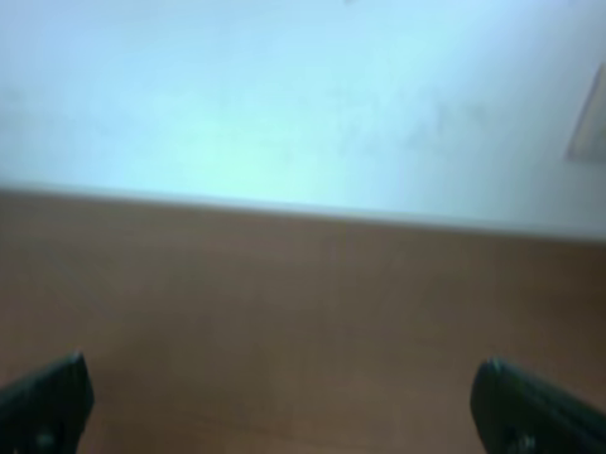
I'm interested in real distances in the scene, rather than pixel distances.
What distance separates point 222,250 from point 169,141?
21.7 centimetres

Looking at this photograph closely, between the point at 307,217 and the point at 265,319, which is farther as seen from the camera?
the point at 307,217

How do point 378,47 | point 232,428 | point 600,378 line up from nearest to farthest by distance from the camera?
point 232,428 < point 600,378 < point 378,47

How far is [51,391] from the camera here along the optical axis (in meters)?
0.076

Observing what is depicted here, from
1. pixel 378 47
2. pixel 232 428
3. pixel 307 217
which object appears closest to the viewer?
pixel 232 428

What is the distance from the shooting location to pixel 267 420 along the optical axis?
36.2 cm

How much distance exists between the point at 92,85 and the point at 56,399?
67.3 cm

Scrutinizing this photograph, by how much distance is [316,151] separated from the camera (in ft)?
2.154

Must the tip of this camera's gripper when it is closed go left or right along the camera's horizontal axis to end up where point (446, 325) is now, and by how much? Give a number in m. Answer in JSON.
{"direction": "right", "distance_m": 0.170}

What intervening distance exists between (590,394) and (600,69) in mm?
422

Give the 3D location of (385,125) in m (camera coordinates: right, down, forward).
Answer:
(0.125, -0.154, 0.627)

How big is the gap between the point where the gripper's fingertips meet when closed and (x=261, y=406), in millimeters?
309

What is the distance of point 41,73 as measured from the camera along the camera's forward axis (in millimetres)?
626

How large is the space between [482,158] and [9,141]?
794 millimetres

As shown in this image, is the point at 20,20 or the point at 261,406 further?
the point at 20,20

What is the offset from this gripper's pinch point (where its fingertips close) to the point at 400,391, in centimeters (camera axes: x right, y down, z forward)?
(9.9, 12.4, 30.4)

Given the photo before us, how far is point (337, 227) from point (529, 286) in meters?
0.278

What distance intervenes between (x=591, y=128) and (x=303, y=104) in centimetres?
41.3

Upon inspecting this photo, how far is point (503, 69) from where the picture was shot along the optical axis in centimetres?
57.4

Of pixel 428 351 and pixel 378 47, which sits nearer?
pixel 428 351

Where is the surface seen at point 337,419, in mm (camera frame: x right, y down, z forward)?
(31, 172, 368)

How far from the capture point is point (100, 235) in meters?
0.608

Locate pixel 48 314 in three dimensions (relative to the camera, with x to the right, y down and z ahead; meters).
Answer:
(-0.294, 0.101, 0.456)

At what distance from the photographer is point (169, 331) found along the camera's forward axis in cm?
44.7

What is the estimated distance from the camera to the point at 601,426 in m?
0.064

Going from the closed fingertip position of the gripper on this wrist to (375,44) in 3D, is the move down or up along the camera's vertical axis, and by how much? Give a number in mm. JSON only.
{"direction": "up", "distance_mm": 288}

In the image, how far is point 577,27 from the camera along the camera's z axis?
0.541 m
